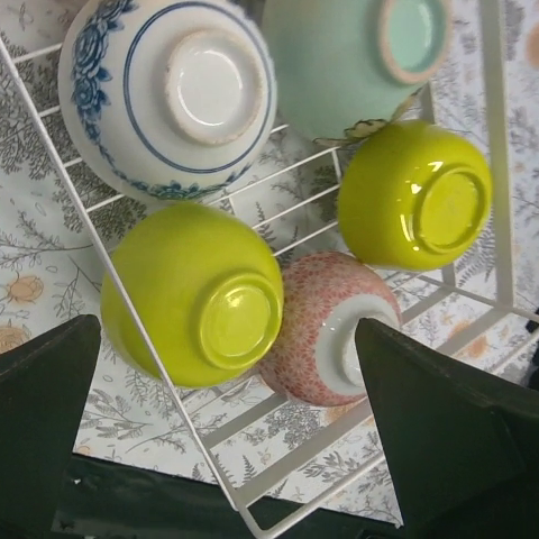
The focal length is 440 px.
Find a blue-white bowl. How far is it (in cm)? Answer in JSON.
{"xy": [167, 87], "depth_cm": 18.6}
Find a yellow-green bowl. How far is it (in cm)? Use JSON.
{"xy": [414, 193], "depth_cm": 27.6}
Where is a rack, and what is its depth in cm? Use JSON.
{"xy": [502, 305], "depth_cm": 33.8}
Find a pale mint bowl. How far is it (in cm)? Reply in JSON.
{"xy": [355, 61], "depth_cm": 23.1}
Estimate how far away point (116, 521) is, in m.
0.36
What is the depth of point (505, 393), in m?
0.08
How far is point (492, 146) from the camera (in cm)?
29.3
